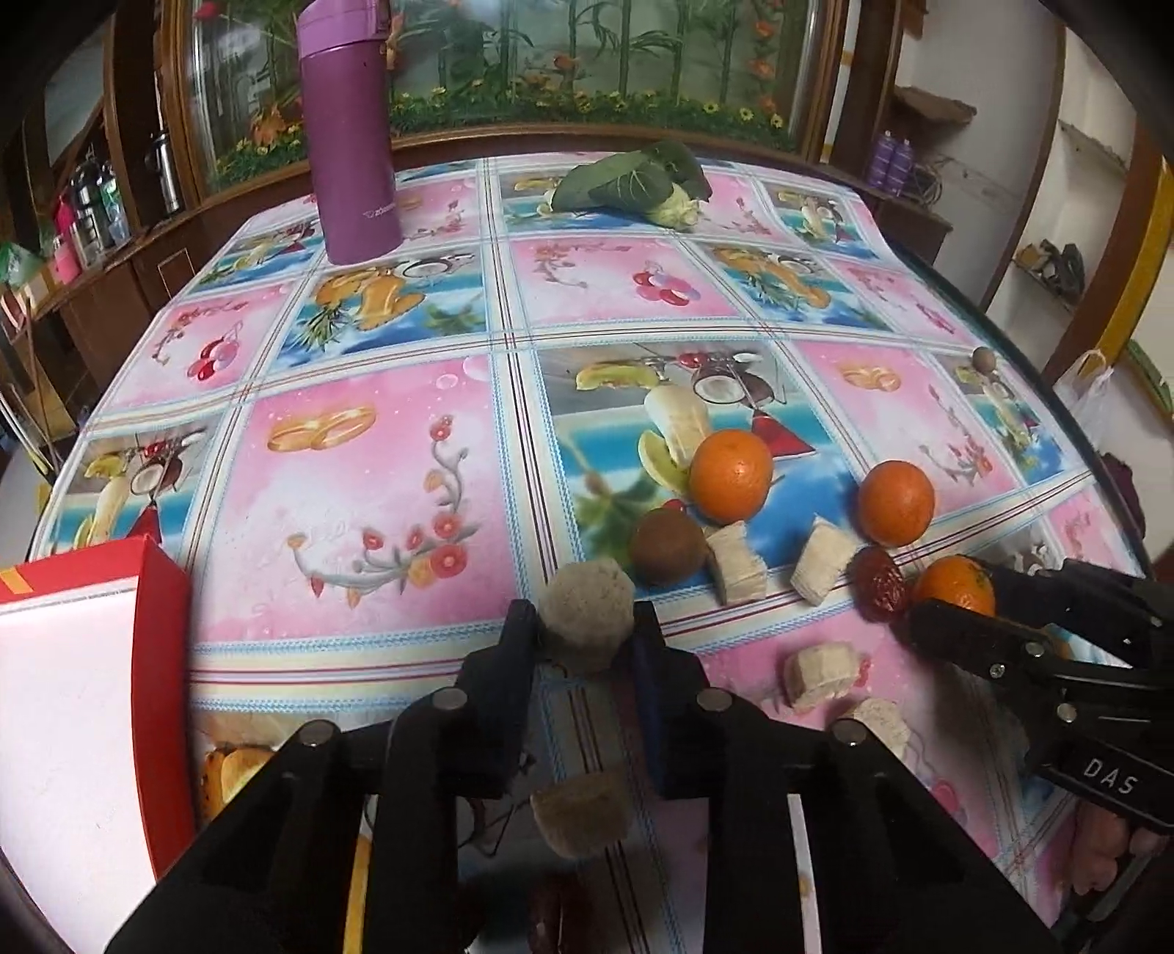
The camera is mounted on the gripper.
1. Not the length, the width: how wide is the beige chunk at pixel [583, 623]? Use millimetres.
24 millimetres
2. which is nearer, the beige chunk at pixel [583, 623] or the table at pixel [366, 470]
The beige chunk
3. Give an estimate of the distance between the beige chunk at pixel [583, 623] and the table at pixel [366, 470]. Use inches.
4.2 inches
